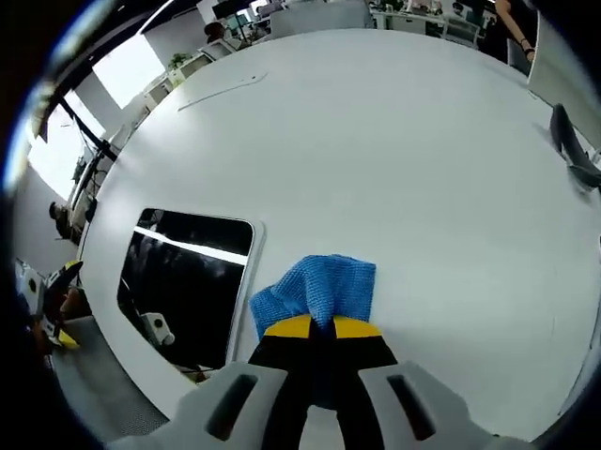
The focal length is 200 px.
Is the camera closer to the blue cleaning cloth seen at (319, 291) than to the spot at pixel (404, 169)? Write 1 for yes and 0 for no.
1

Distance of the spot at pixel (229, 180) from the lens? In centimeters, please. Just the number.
19.7

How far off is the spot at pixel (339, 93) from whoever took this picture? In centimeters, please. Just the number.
23.2

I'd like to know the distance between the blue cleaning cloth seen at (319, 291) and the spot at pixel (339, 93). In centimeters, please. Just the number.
26.2

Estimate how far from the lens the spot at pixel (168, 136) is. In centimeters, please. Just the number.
31.6

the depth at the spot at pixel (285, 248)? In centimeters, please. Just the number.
15.2

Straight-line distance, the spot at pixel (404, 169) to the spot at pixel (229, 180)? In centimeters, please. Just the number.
17.8

